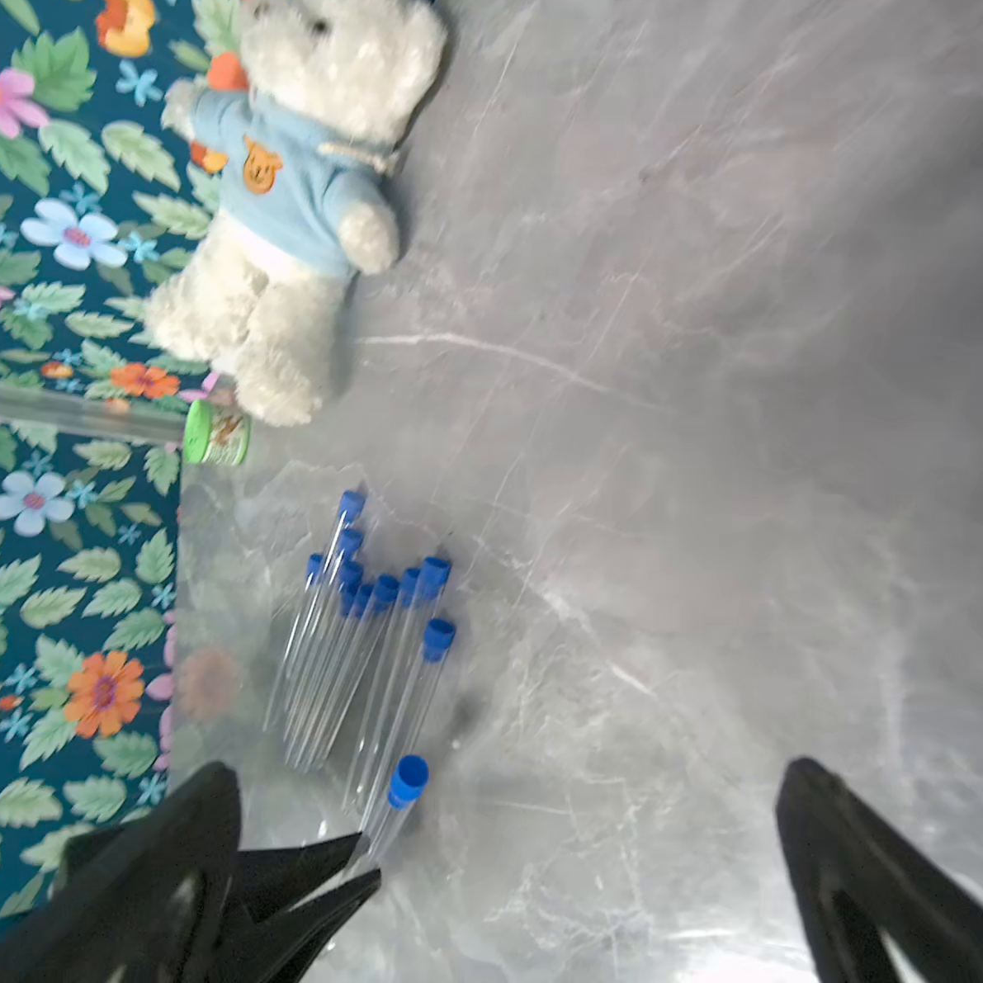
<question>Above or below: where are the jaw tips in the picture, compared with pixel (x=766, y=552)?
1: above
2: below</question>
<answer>2: below</answer>
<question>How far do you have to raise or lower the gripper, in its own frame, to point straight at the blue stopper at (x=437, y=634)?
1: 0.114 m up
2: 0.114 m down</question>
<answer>2: 0.114 m down</answer>
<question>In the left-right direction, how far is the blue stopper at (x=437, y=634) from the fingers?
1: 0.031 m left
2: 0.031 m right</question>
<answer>1: 0.031 m left</answer>
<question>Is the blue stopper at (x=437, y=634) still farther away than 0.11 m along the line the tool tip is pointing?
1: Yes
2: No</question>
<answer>1: Yes</answer>
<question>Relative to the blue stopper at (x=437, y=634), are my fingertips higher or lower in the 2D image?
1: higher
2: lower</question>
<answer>2: lower</answer>
